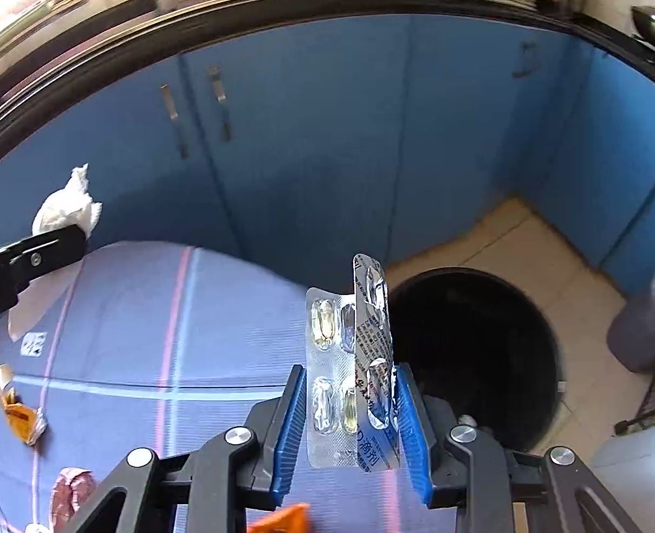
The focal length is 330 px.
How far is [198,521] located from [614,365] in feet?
4.023

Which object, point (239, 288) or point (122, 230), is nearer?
point (239, 288)

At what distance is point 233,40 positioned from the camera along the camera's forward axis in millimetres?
334

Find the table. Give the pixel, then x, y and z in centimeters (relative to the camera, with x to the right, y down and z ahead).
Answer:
[221, 332], at (-8.3, 5.0, 24.7)

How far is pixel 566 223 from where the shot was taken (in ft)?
3.362

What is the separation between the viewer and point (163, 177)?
0.414 metres

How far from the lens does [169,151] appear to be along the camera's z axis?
394mm

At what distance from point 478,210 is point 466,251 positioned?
150 mm

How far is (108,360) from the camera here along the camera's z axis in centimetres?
23.4

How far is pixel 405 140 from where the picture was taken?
25.15 inches

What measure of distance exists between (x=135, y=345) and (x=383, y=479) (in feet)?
0.719

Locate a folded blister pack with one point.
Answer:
(351, 354)

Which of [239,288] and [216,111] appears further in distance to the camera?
[216,111]

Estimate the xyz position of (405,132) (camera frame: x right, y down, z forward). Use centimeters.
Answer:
(15.3, -27.3, 62.1)

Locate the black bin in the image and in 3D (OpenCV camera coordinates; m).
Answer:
[481,348], at (0.211, 0.112, 0.414)

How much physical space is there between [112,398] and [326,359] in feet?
0.673

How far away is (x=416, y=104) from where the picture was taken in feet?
1.901

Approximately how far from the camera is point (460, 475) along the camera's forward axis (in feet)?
0.192

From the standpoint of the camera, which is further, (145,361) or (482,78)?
(482,78)

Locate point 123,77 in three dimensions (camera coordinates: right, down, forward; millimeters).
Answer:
(-241, -223, 288)
